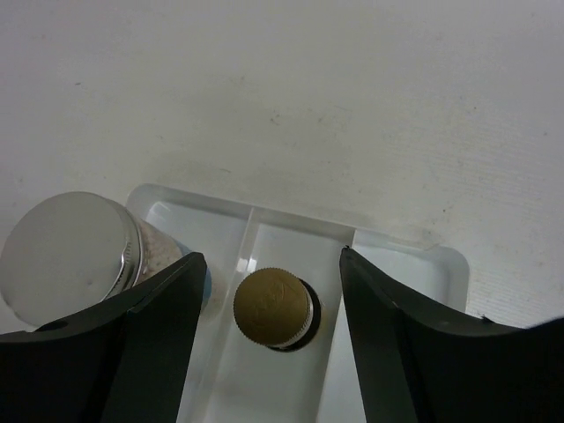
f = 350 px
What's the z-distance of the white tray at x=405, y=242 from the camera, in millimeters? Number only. 276
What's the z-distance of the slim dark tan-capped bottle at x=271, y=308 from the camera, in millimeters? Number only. 127
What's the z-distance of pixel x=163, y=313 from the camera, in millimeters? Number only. 102
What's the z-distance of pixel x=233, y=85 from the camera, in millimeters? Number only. 345
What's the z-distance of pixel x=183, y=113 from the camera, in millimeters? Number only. 341
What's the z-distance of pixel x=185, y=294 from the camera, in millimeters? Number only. 123
